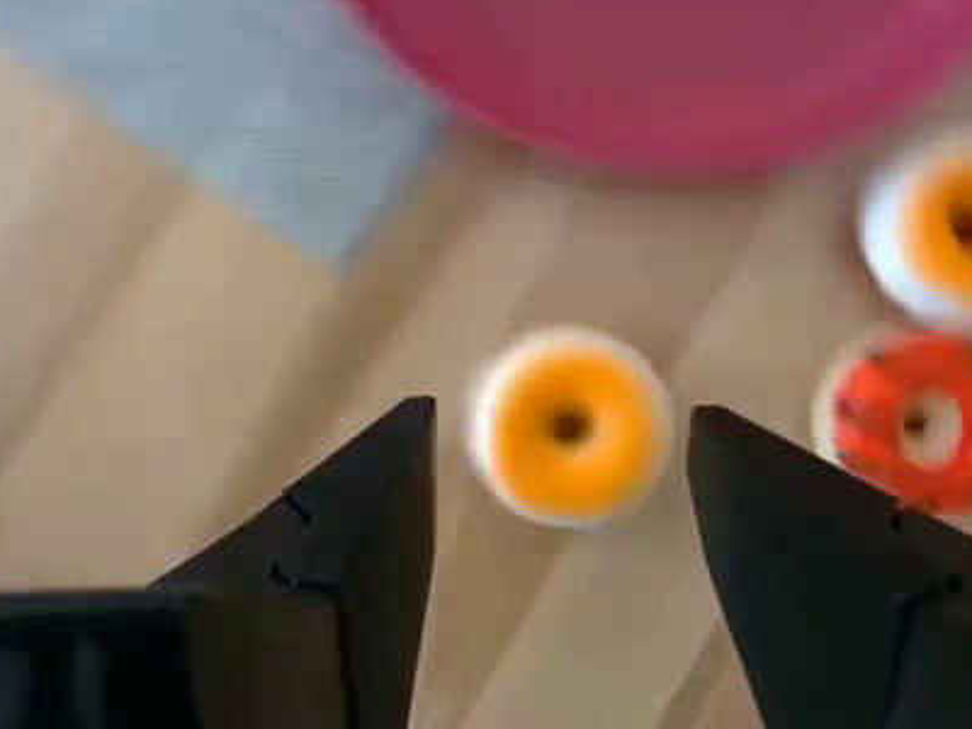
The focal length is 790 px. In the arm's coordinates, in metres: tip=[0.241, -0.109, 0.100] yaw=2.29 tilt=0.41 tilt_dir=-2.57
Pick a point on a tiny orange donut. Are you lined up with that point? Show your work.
Tiny orange donut: at (567, 426)
Going straight down, the gripper lands at: (514, 390)
Offset right in the picture ≈ 0.017 m
Offset up in the picture ≈ -0.011 m
Picture right, in the arm's axes = (cos(yaw), sin(yaw)) = (cos(2.29), sin(2.29)) = (-0.659, 0.752)
Picture up, in the arm's axes = (-sin(yaw), cos(yaw)) = (-0.752, -0.659)
Move = offset right * picture right + offset up * picture up = 0.017 * (-0.659, 0.752) + (-0.011) * (-0.752, -0.659) = (-0.003, 0.020) m
Target = tip + move = (0.241, -0.109) + (-0.003, 0.020) = (0.238, -0.089) m
Length of the move = sqrt((-0.003)^2 + 0.020^2) = 0.02022 m
Lined up (within 0.02 m)? 0.02022 >= 0.02, so no
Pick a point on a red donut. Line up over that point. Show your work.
Red donut: at (924, 419)
Going straight down, the gripper lands at: (514, 390)
Offset right in the picture ≈ 0.122 m
Offset up in the picture ≈ -0.009 m
Picture right, in the arm's axes = (cos(yaw), sin(yaw)) = (cos(2.29), sin(2.29)) = (-0.659, 0.752)
Picture up, in the arm's axes = (-sin(yaw), cos(yaw)) = (-0.752, -0.659)
Move = offset right * picture right + offset up * picture up = 0.122 * (-0.659, 0.752) + (-0.009) * (-0.752, -0.659) = (-0.074, 0.098) m
Target = tip + move = (0.241, -0.109) + (-0.074, 0.098) = (0.167, -0.011) m
Length of the move = sqrt((-0.074)^2 + 0.098^2) = 0.123 m
Lined up before moving (within 0.02 m)? 0.123 >= 0.02, so no
